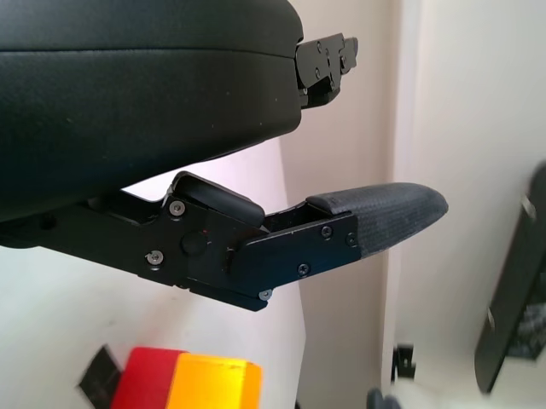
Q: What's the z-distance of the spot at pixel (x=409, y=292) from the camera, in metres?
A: Around 1.187 m
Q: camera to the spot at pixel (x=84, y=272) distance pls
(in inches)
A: Around 8.4 in
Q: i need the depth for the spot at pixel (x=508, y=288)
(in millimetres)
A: Around 1051 mm
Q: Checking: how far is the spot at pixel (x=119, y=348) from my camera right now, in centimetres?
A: Around 24.0 cm
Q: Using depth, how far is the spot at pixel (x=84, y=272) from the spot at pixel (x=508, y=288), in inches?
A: Around 48.3 in
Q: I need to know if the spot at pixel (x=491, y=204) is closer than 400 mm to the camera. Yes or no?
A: No
